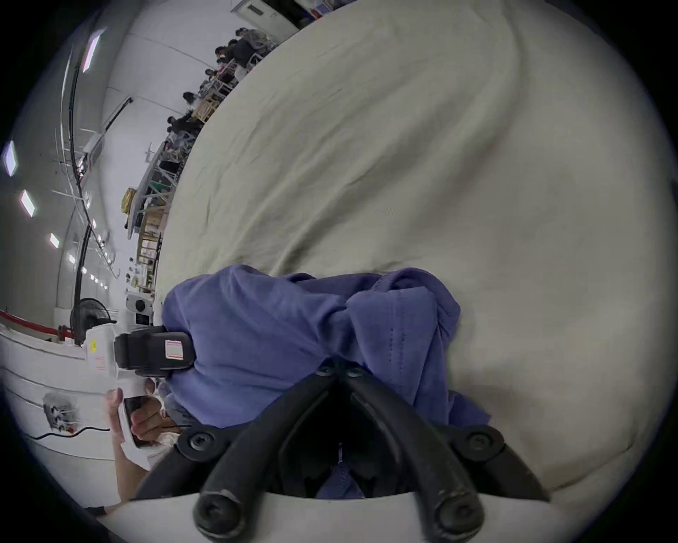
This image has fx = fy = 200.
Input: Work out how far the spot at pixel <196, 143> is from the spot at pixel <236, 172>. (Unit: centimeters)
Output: That's roughly 120.0 centimeters.
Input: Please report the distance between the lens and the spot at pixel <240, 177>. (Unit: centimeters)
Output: The depth is 25.8 centimeters.
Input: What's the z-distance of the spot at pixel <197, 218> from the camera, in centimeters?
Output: Around 36.5 centimeters.
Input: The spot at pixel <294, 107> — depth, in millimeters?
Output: Roughly 214 millimeters from the viewpoint.
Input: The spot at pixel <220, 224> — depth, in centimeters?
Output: I'd estimate 26.7 centimeters.
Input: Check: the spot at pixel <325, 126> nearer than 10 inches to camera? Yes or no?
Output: yes
